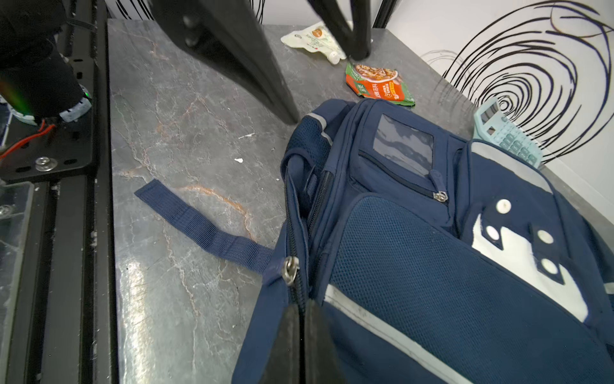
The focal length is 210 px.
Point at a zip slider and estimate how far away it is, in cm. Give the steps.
Location: (440, 195)
Edges: (433, 169), (441, 202)
Apparent span = √((441 − 433)² + (202 − 169)²) = 34 px
Physical span ≈ 4.0 cm
Distance from the camera = focal length × physical span / apparent span = 210 × 4.0 / 34 = 24.7 cm
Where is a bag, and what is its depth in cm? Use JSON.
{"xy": [436, 256], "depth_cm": 16.5}
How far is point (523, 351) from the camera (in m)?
0.150
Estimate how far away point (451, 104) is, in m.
0.487
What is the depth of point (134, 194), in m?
0.230
